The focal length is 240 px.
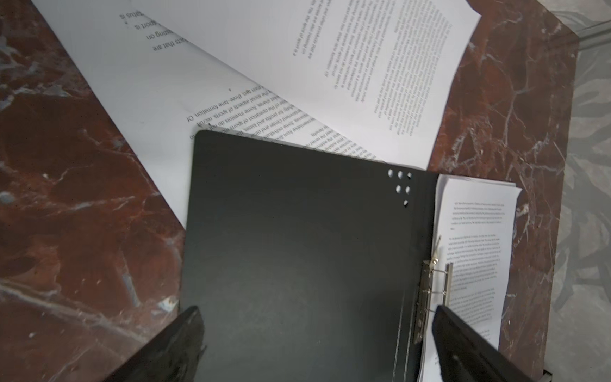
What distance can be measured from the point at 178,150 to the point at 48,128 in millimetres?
62

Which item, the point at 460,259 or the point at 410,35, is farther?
the point at 460,259

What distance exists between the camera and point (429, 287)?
28.9 cm

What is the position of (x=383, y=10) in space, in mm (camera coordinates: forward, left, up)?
(227, -78, 168)

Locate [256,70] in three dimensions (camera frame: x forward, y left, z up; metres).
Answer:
(0.180, 0.036, 0.086)

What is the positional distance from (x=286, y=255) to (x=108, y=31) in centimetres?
18.2

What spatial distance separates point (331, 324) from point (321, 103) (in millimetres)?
197

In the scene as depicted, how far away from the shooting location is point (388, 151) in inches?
9.79

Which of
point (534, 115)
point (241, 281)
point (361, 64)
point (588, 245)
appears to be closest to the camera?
point (241, 281)

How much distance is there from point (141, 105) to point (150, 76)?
0.72 inches

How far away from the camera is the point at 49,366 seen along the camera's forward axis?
0.15 metres

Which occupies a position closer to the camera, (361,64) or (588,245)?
(361,64)

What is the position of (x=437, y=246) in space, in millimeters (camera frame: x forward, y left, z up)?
(289, -166, -65)

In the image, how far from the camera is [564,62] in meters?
0.43

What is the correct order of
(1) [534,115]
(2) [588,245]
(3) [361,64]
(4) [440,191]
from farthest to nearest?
(2) [588,245] > (1) [534,115] > (4) [440,191] > (3) [361,64]

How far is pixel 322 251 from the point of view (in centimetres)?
22.2

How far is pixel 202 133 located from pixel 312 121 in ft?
0.29

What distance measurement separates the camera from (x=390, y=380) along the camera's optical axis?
285 mm

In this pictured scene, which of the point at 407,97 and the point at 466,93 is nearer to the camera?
the point at 407,97

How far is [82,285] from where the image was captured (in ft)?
0.49

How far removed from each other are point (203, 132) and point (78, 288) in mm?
113

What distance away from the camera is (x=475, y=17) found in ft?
0.96

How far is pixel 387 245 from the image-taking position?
0.26 m
